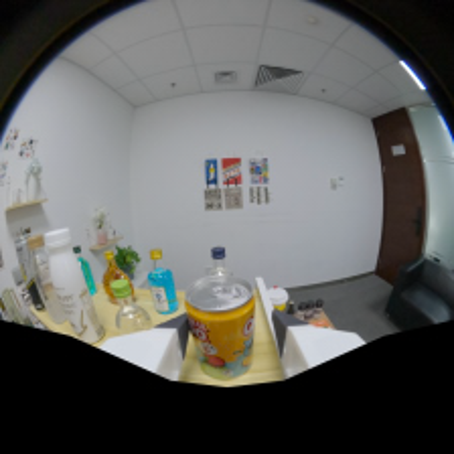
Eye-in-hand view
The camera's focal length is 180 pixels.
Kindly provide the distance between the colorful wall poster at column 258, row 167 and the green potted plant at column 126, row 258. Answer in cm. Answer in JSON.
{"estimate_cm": 158.4}
